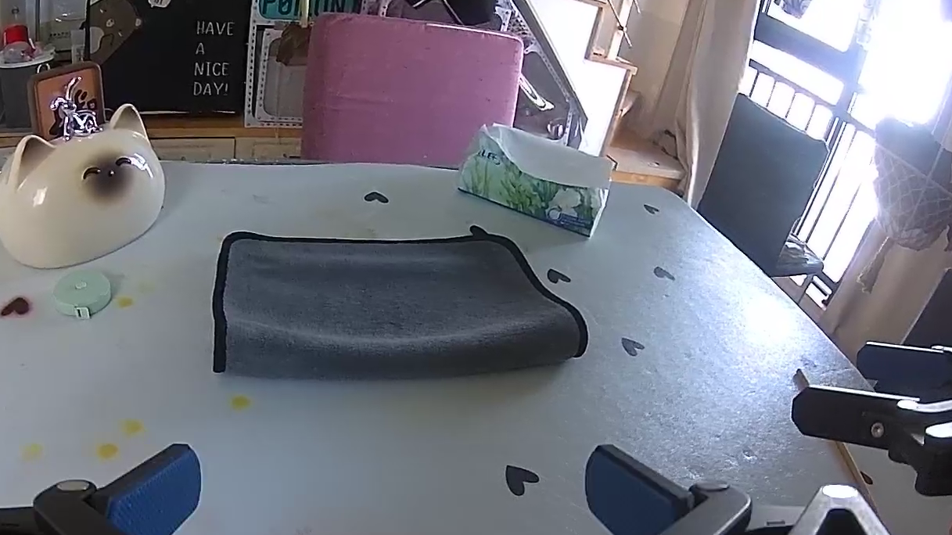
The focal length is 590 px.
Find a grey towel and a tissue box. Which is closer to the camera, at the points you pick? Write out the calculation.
Grey towel: at (386, 302), depth ≈ 49.5 cm
Tissue box: at (539, 182), depth ≈ 65.7 cm
Comparison: 49.5 < 65.7
Closer to the camera: grey towel
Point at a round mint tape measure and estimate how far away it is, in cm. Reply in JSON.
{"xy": [86, 293], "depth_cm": 43.5}
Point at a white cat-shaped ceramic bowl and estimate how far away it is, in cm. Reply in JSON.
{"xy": [78, 200], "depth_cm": 44.8}
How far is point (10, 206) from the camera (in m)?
0.427
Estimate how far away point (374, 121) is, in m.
1.853
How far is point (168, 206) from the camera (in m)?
0.584
